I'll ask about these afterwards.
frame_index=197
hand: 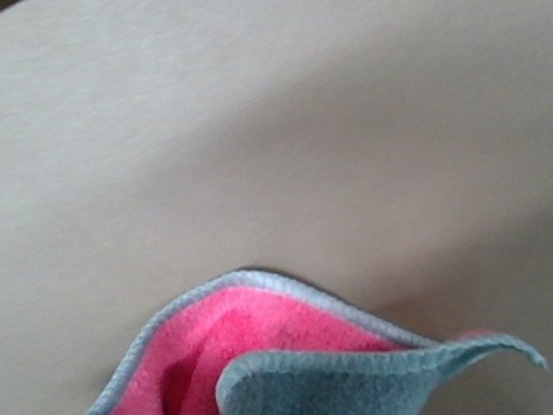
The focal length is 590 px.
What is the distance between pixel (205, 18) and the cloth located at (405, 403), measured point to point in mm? Somewhere around 120 mm.
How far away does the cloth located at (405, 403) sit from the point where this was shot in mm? Looks like 154 mm.
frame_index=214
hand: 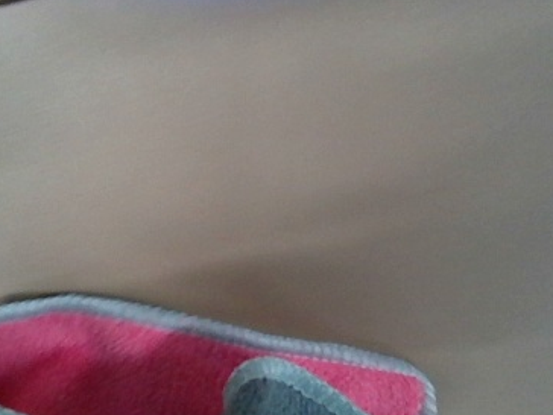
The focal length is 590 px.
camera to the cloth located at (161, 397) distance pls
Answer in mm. Somewhere near 163 mm.
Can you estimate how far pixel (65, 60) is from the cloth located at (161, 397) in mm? ~93 mm
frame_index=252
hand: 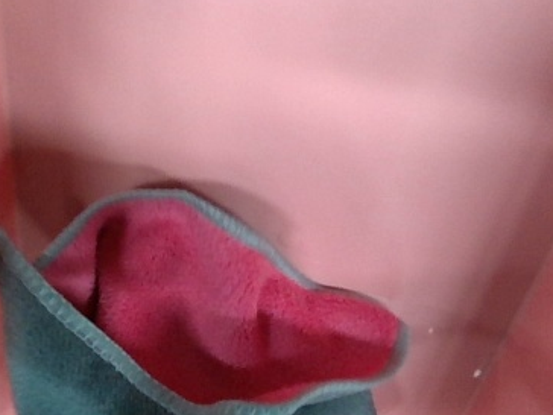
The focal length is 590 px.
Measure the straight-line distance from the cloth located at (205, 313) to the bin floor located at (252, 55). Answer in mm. I'd say 99 mm.
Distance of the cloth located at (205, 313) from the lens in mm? Around 229 mm.
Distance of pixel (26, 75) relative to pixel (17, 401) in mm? The distance is about 111 mm.
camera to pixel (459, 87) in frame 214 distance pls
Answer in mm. About 158 mm.
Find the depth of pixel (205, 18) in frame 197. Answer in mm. Maybe 171 mm.
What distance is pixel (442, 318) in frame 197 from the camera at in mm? Estimated at 184 mm.
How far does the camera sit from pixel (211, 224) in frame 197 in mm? Its depth is about 182 mm.
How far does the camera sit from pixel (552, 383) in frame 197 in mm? Pixel (552, 383) in frame 197 sits about 186 mm away.
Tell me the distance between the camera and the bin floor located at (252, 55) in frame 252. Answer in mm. The camera is 201 mm from the bin floor located at (252, 55) in frame 252.
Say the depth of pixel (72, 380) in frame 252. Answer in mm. About 189 mm.
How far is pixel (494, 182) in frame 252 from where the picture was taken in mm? I'd estimate 225 mm.
